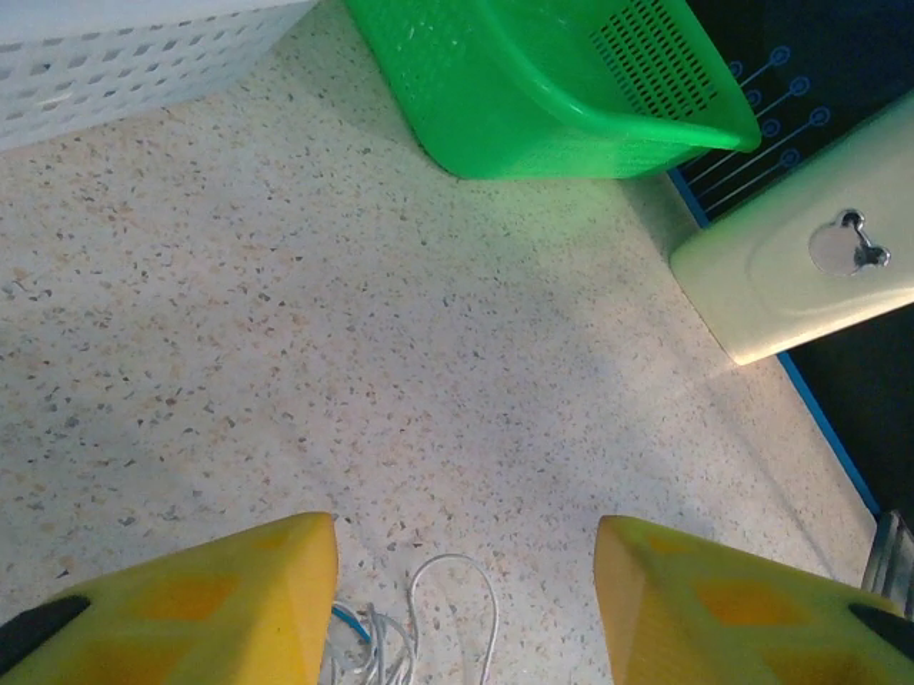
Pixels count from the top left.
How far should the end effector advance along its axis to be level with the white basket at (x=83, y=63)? about 104 mm
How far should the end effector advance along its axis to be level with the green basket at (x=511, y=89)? about 222 mm
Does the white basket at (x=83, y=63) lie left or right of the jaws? left
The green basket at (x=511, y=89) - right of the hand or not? yes
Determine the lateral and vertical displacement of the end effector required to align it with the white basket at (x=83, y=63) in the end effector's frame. 109 mm left, 72 mm up
